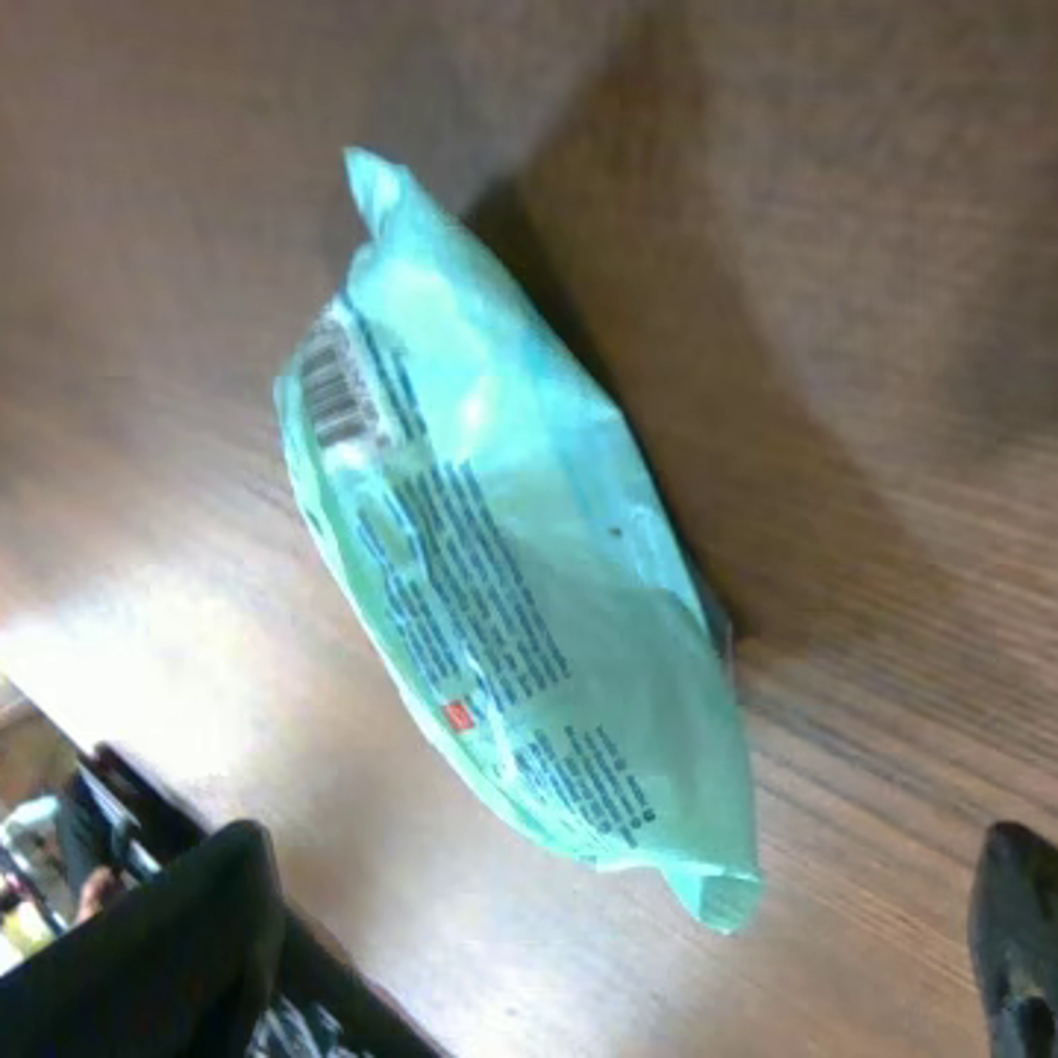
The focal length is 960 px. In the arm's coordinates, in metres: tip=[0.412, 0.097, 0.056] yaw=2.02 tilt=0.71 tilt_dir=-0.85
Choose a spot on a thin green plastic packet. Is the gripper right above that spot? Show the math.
Thin green plastic packet: at (474, 486)
Where the gripper would land: (902, 576)
Error right in the picture ≈ -0.049 m
Error up in the picture ≈ 0.011 m
Picture right, in the arm's axes = (cos(yaw), sin(yaw)) = (cos(2.02), sin(2.02)) = (-0.434, 0.901)
Picture up, in the arm's axes = (-sin(yaw), cos(yaw)) = (-0.901, -0.434)
Move = error right × picture right + error up × picture up = -0.049 × (-0.434, 0.901) + 0.011 × (-0.901, -0.434) = (0.011, -0.049) m
Target = tip + move = (0.412, 0.097) + (0.011, -0.049) = (0.423, 0.048) m
Length of the move = √(0.011² + (-0.049)²) = 0.050 m
Lined up (within 0.02 m)? 0.050 ≥ 0.02, so no
